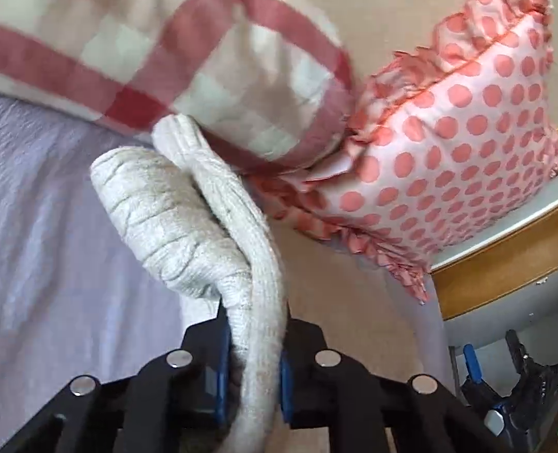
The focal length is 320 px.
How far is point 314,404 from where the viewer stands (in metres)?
0.069

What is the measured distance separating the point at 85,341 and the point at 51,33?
0.154 meters

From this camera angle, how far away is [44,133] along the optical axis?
5.77 inches

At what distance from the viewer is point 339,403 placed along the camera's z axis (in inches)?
2.50

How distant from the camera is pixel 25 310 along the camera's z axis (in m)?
0.106

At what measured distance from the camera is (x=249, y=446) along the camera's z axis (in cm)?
7.4

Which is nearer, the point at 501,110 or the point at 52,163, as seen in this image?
the point at 52,163

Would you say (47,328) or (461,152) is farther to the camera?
(461,152)

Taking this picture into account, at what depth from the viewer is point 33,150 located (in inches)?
5.42

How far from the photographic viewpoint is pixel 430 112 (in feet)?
0.913

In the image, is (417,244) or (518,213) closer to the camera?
(417,244)

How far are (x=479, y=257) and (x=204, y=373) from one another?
201.2 centimetres

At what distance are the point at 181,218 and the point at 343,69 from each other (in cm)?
18.5

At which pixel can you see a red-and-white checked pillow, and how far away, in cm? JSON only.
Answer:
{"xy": [91, 12], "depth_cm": 10.8}

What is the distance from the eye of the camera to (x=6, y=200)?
0.116 metres

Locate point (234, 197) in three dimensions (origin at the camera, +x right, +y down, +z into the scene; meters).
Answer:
(-0.017, -0.011, 0.121)

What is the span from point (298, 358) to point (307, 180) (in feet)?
0.754

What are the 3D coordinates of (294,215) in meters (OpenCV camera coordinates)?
(0.015, -0.011, 0.318)
